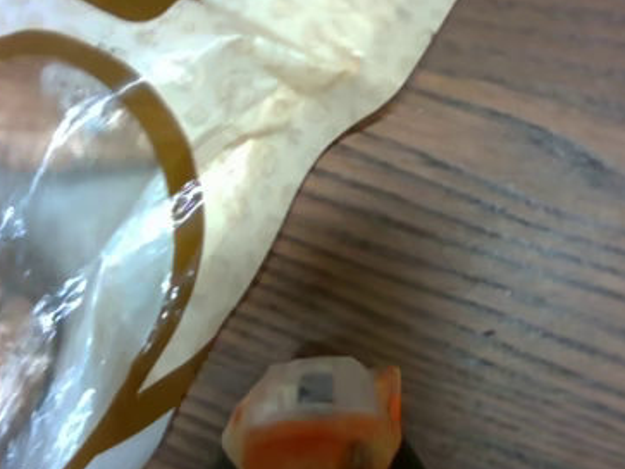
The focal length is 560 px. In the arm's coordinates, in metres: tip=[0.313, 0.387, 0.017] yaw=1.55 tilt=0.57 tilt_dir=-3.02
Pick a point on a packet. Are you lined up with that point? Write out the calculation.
Packet: at (123, 71)
Where the gripper would land: (326, 437)
Offset right in the image ≈ -0.037 m
Offset up in the image ≈ 0.064 m
Image right, in the arm's axes = (cos(yaw), sin(yaw)) = (cos(1.55), sin(1.55)) = (0.021, 1.000)
Image up, in the arm's axes = (-sin(yaw), cos(yaw)) = (-1.000, 0.021)
Move = offset right × image right + offset up × image up = -0.037 × (0.021, 1.000) + 0.064 × (-1.000, 0.021) = (-0.065, -0.036) m
New position = tip + move = (0.313, 0.387) + (-0.065, -0.036) = (0.248, 0.351) m
Length of the move = √((-0.065)² + (-0.036)²) = 0.074 m
Lined up (within 0.02 m)? 0.074 ≥ 0.02, so no
